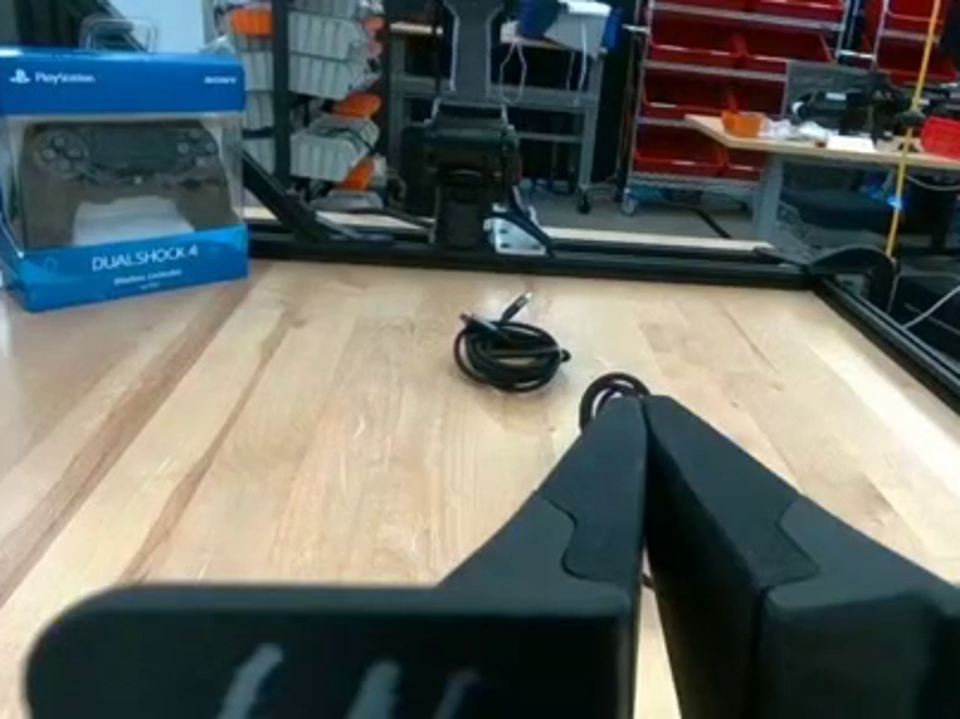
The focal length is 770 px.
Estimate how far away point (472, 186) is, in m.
0.732
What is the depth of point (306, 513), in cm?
37.2
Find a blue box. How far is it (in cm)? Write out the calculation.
Position in the image: (110, 124)
Edges: (105, 54), (136, 295)
Apparent size = sqrt((136 - 105)^2 + (295 - 54)^2) = 243 px
Real size: about 18.1 cm
Distance from the camera = focal length * real size / apparent size = 770 * 18.1 / 243 = 57.4 cm
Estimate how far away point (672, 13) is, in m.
3.969
